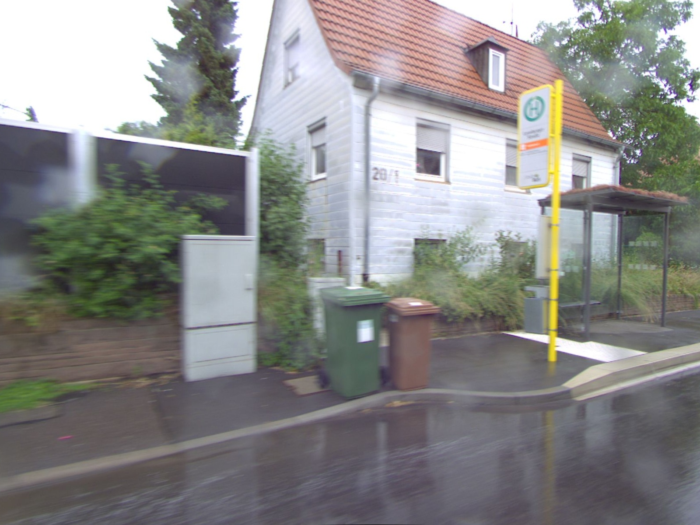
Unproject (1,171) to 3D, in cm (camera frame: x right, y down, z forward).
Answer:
(-342, -86, 447)

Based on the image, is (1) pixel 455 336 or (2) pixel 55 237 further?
(1) pixel 455 336

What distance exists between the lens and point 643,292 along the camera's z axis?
35.4 ft

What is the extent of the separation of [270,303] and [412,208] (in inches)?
191

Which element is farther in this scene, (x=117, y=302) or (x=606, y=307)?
(x=606, y=307)

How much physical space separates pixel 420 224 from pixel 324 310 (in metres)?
5.39

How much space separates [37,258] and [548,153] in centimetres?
614

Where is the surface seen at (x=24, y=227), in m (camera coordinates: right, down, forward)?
(-3.24, -0.34, 4.51)

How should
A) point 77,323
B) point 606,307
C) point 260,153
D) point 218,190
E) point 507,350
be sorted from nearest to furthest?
point 77,323 → point 218,190 → point 260,153 → point 507,350 → point 606,307

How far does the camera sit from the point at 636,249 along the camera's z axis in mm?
14390

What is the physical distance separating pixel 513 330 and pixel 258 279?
4.63m

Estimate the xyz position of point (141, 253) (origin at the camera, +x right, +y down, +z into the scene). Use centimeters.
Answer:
(-212, -8, 453)

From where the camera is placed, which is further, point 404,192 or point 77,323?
point 404,192

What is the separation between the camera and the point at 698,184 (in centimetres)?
1349

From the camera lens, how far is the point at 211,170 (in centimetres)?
544

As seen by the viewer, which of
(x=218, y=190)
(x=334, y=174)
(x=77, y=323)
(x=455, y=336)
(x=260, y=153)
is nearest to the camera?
(x=77, y=323)

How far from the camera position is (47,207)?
456cm

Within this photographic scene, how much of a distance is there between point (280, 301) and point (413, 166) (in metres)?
5.18

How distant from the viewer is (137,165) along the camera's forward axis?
4987 millimetres

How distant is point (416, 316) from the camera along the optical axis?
14.9 feet

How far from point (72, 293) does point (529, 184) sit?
5790mm

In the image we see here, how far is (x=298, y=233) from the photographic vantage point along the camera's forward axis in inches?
273

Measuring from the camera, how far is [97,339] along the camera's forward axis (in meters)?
4.62
